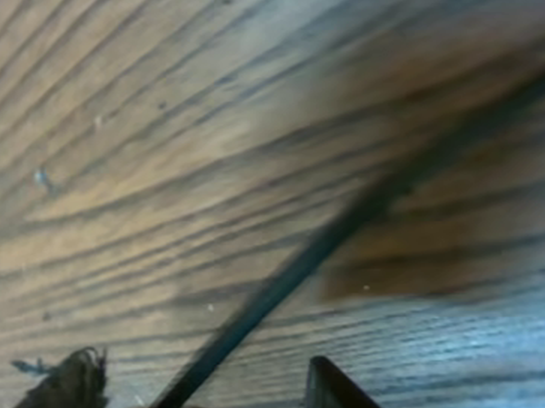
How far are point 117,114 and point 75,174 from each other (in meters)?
0.024

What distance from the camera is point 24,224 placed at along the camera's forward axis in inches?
5.69

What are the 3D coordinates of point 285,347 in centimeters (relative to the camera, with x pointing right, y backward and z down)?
(0.3, -12.5, 3.7)

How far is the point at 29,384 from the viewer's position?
0.170 metres

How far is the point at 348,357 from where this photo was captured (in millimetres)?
120

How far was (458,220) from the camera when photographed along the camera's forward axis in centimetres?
10.2

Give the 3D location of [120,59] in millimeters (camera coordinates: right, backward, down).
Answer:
(-37, -115, -36)

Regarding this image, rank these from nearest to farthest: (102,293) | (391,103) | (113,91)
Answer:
1. (391,103)
2. (113,91)
3. (102,293)

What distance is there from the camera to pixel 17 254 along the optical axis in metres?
0.150

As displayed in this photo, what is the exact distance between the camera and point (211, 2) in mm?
103

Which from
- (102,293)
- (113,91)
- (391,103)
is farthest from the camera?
(102,293)

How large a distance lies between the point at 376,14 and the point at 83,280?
0.109 meters

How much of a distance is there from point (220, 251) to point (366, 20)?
0.206ft

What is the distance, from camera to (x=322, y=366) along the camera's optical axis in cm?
8.8

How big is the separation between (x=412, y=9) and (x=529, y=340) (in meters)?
0.069

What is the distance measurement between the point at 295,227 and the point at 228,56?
0.136 feet

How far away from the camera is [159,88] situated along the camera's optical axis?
0.375 ft

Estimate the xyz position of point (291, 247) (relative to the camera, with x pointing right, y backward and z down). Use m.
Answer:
(0.004, -0.116, 0.010)

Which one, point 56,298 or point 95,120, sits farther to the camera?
point 56,298

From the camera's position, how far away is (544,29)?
8.7 cm

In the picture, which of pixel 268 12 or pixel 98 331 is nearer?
pixel 268 12

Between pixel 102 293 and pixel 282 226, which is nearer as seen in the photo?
pixel 282 226
